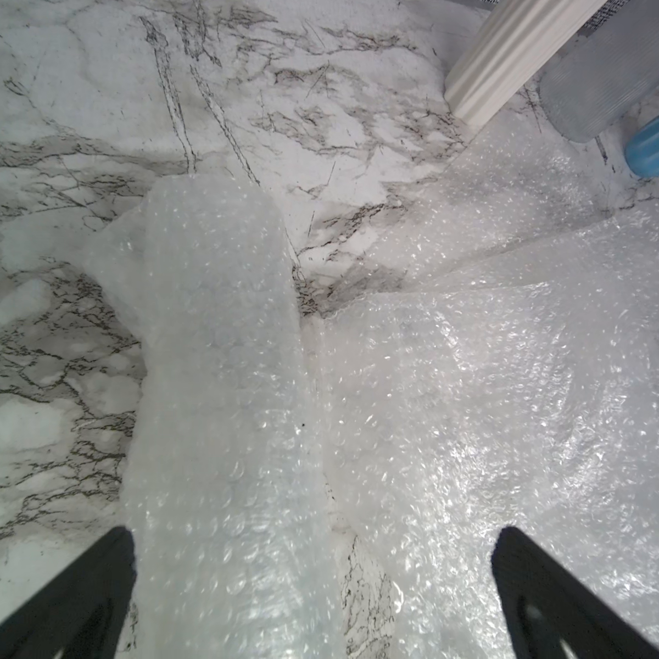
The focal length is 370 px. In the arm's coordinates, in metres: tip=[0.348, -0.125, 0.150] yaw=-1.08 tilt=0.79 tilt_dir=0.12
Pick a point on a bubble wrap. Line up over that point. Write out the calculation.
Bubble wrap: at (224, 479)
Where the gripper would land: (258, 505)
Offset right in the image ~ -0.014 m
Offset up in the image ~ 0.010 m
Image right, in the arm's axes = (cos(yaw), sin(yaw)) = (cos(-1.08), sin(-1.08)) = (0.471, -0.882)
Image up, in the arm's axes = (-sin(yaw), cos(yaw)) = (0.882, 0.471)
Move = offset right * image right + offset up * image up = -0.014 * (0.471, -0.882) + 0.010 * (0.882, 0.471) = (0.002, 0.017) m
Goal = tip + move = (0.348, -0.125) + (0.002, 0.017) = (0.350, -0.108) m
Distance to move = sqrt(0.002**2 + 0.017**2) = 0.017 m
Lined up before moving (within 0.02 m)? 0.017 < 0.02, so yes
